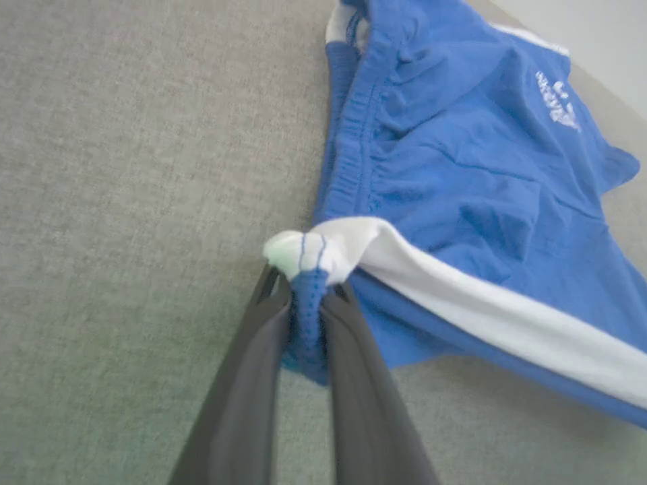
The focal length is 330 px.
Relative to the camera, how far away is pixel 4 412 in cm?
8.4

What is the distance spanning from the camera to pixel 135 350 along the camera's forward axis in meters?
0.10

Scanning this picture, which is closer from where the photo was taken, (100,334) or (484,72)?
(100,334)

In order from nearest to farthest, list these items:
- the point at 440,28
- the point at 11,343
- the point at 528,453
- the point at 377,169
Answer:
the point at 11,343 → the point at 377,169 → the point at 528,453 → the point at 440,28

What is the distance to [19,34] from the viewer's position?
10.4 cm

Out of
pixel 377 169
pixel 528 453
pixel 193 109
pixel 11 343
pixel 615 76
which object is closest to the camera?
pixel 11 343

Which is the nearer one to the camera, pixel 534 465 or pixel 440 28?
pixel 534 465

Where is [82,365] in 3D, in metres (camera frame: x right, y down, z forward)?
(-0.075, 0.039, 0.095)

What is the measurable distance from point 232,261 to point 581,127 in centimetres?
29.7

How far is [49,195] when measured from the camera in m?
0.10

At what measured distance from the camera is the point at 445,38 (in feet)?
0.63

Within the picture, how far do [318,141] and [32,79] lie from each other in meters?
0.11

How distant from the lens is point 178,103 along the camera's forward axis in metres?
0.12

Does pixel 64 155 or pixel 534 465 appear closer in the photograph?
pixel 64 155

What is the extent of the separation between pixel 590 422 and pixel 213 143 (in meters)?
0.25

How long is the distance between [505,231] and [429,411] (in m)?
0.09

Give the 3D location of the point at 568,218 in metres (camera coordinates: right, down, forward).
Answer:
(0.148, -0.015, 0.210)

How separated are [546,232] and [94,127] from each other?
229mm

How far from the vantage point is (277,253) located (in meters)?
0.09

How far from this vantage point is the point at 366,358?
6.7 centimetres

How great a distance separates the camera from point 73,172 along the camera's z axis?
103 mm

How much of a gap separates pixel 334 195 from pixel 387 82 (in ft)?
0.22

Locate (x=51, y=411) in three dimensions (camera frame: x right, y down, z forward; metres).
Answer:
(-0.081, 0.051, 0.090)
